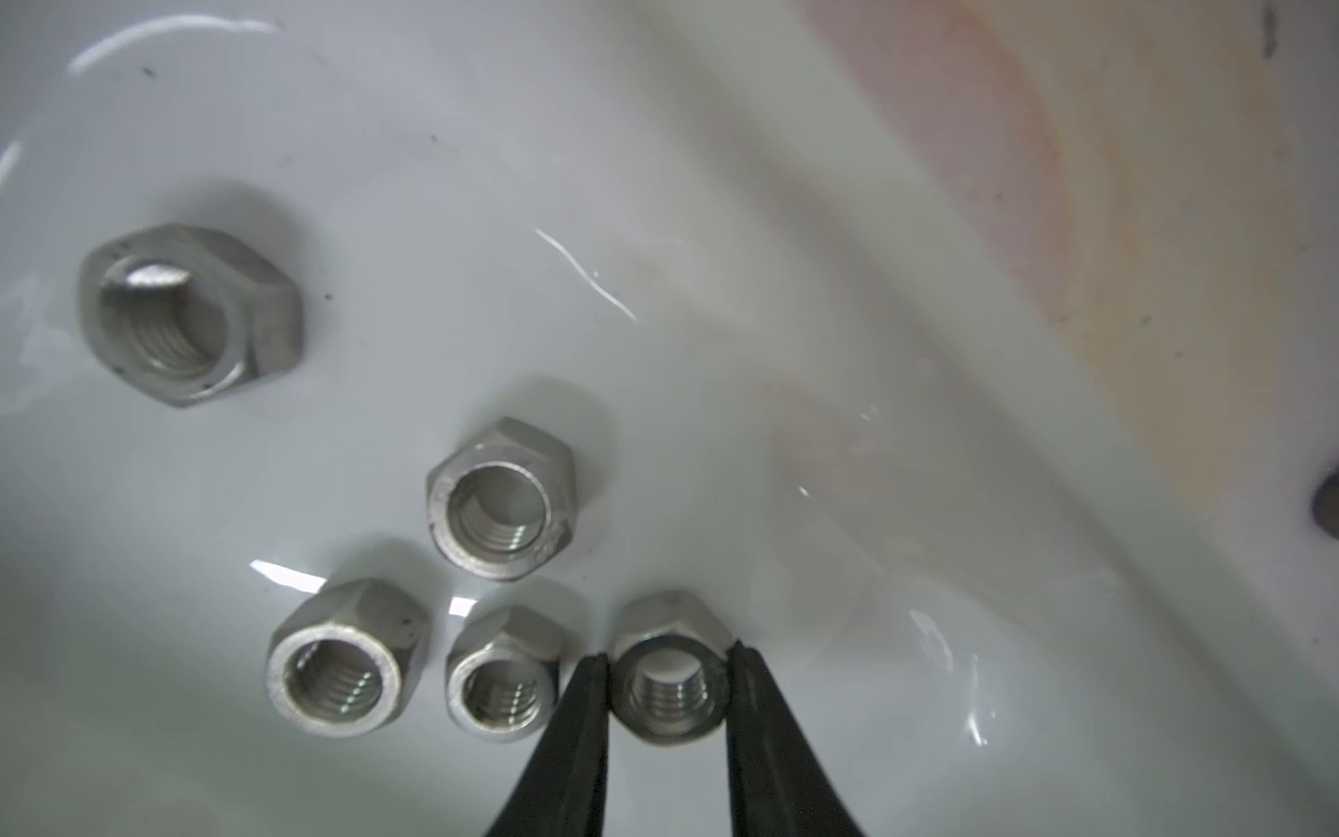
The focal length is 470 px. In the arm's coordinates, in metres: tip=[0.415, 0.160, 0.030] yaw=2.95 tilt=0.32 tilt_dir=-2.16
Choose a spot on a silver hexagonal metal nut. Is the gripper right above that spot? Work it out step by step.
Silver hexagonal metal nut: pixel (504, 660)
Spot straight below the gripper: (665, 680)
Error right in the image ~ -0.032 m
Error up in the image ~ 0.003 m
Image right, in the arm's axes = (cos(yaw), sin(yaw)) = (cos(2.95), sin(2.95)) = (-0.982, 0.190)
Image up, in the arm's axes = (-sin(yaw), cos(yaw)) = (-0.190, -0.982)
Move = error right * image right + error up * image up = -0.032 * (-0.982, 0.190) + 0.003 * (-0.190, -0.982) = (0.031, -0.009) m
New position = tip + move = (0.415, 0.160) + (0.031, -0.009) = (0.446, 0.151) m
Distance to move = sqrt(0.031**2 + (-0.009)**2) = 0.032 m
Lined up (within 0.02 m)? 0.032 >= 0.02, so no
